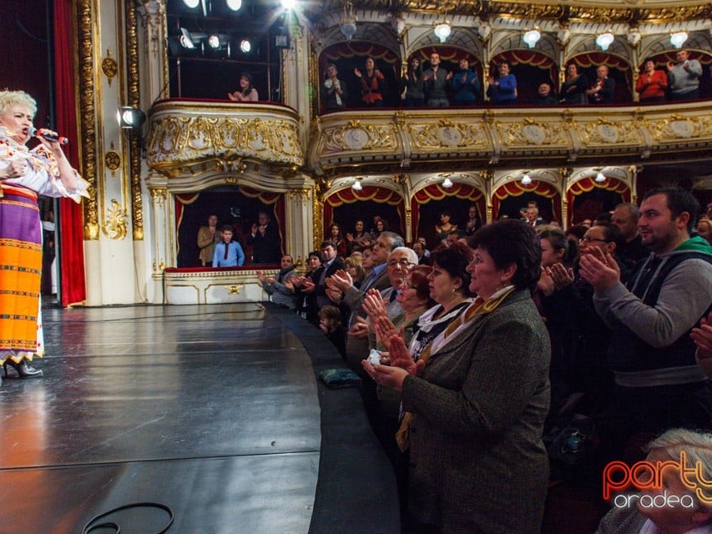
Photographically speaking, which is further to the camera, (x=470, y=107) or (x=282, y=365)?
(x=470, y=107)

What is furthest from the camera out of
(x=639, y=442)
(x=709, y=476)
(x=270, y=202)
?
(x=270, y=202)

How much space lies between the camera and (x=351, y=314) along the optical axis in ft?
10.5

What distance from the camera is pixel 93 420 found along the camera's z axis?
2435 millimetres

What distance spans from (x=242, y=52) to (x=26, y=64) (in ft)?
13.1

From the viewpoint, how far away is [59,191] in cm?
350

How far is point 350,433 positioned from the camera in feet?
6.59

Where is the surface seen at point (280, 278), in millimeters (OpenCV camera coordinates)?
(-1119, 166, 7656)

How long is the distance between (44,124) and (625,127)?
1157 centimetres

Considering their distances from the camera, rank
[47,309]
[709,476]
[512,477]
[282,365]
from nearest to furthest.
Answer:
[709,476] → [512,477] → [282,365] → [47,309]

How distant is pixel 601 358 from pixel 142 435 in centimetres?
205

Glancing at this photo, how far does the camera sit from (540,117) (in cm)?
1098

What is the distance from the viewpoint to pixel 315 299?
18.3 ft

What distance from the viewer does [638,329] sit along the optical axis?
68.6 inches

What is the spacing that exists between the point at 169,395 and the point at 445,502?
1937mm

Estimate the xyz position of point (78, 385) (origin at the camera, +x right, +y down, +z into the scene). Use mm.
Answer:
(-1658, 711, 3083)

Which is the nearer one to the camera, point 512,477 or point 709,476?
point 709,476

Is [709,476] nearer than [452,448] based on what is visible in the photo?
Yes

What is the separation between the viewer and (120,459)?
6.42ft

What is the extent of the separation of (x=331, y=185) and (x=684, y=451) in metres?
10.1

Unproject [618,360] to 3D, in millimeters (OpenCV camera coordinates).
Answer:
(959, 340, 1927)

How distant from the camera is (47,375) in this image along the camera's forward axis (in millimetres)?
3364

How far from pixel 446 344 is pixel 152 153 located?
8896 mm
